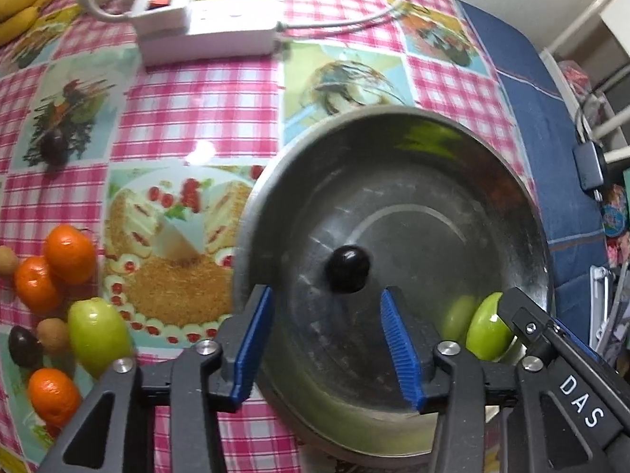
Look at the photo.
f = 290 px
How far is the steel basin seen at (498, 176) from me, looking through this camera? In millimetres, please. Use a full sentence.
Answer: Looking through the camera, the steel basin seen at (498, 176) is about 196mm away.
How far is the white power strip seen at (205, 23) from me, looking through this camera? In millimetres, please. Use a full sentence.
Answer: Looking through the camera, the white power strip seen at (205, 23) is about 170mm away.
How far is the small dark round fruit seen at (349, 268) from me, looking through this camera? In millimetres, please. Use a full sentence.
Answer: Looking through the camera, the small dark round fruit seen at (349, 268) is about 155mm away.
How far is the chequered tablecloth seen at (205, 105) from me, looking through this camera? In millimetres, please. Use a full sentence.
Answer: Looking through the camera, the chequered tablecloth seen at (205, 105) is about 184mm away.
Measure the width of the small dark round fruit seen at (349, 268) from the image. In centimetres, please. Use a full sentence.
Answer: The small dark round fruit seen at (349, 268) is roughly 2.7cm across.
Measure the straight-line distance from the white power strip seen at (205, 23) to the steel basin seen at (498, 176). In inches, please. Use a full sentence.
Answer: The estimated distance from the steel basin seen at (498, 176) to the white power strip seen at (205, 23) is 10.0in.
